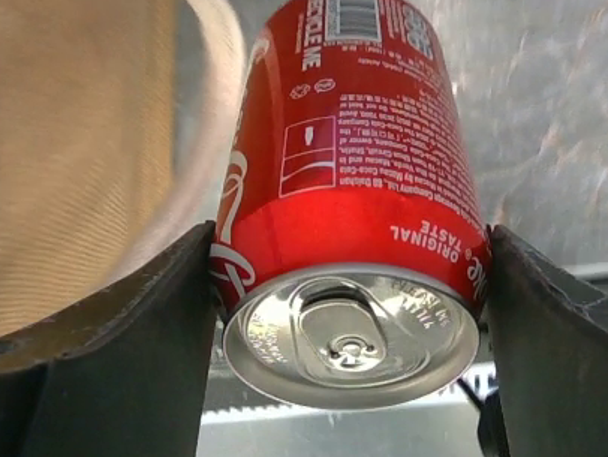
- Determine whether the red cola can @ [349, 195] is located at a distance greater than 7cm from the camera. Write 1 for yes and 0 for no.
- 1
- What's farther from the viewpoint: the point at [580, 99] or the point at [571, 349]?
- the point at [580, 99]
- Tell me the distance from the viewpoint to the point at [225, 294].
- 12.1cm
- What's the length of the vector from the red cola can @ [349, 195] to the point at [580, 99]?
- 30.6cm
